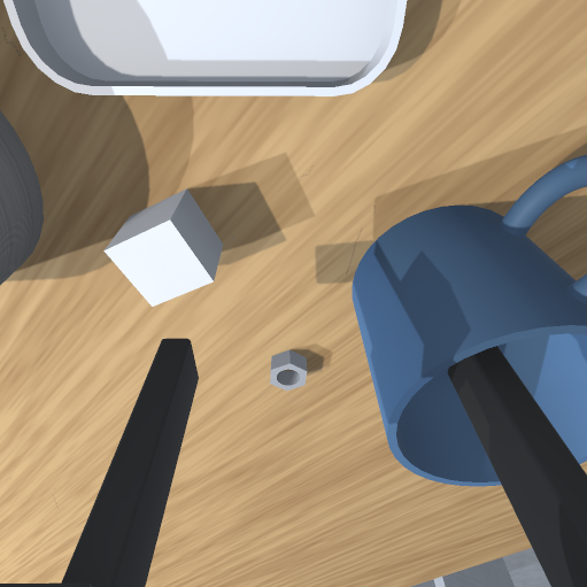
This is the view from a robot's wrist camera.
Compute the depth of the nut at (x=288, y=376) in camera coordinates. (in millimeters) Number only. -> 215
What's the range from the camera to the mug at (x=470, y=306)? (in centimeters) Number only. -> 11.3
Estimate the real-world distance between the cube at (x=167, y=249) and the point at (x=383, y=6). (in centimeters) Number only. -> 10.5
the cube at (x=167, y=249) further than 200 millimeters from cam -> No
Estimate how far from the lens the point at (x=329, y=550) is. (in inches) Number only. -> 14.6
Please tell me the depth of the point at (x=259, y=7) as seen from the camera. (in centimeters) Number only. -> 11.4
